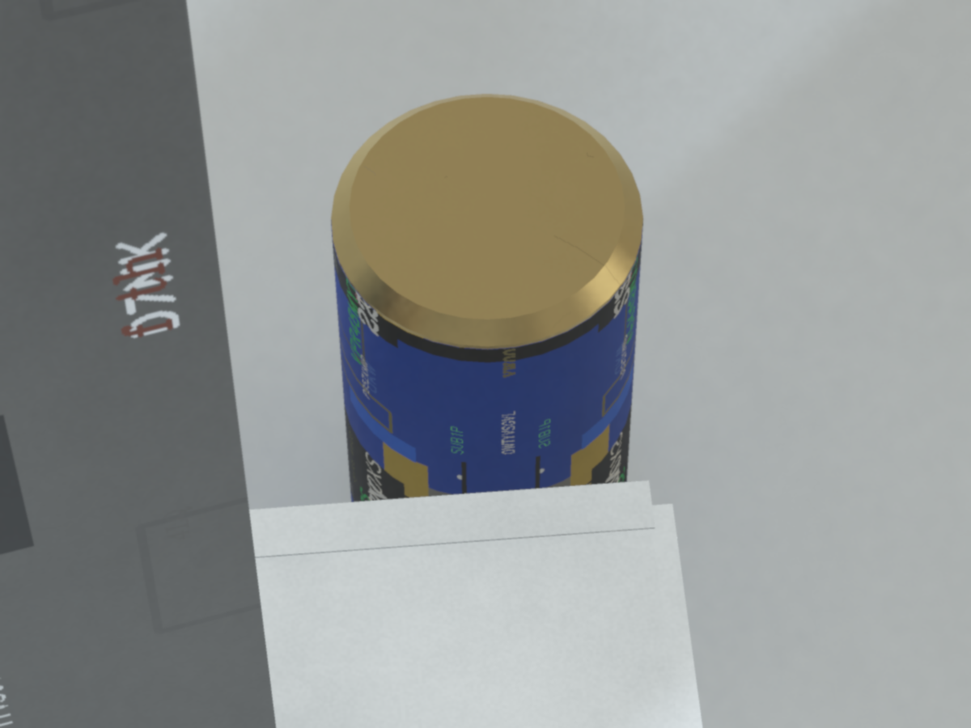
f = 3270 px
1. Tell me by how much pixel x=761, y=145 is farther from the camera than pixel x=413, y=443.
About 13.7 cm further away.
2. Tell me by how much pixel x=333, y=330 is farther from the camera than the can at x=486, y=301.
About 14.3 cm further away.
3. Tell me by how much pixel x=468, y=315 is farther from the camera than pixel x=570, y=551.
About 12.9 cm further away.
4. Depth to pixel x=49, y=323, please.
33.5 cm or so.
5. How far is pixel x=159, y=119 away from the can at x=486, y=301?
About 36.3 cm, straight-line.
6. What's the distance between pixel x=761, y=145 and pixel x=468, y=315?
About 19.8 cm apart.
